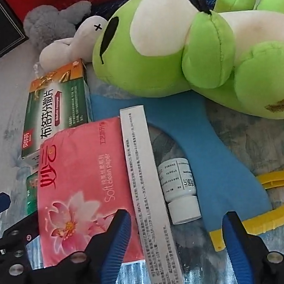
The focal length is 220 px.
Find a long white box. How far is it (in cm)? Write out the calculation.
Pixel: (147, 182)
Edge pixels: (133, 202), (163, 195)
Size in pixels = √((163 - 133)² + (202 - 195)²) = 31 px
Actual size ≈ 1.8 cm
Distance = focal length × actual size / size in pixels = 220 × 1.8 / 31 = 12.8 cm
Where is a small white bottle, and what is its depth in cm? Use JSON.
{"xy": [179, 191], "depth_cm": 17.1}
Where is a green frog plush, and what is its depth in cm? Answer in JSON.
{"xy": [203, 54], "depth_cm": 12.1}
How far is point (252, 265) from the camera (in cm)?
7.3
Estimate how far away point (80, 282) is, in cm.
6.4
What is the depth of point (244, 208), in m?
0.155
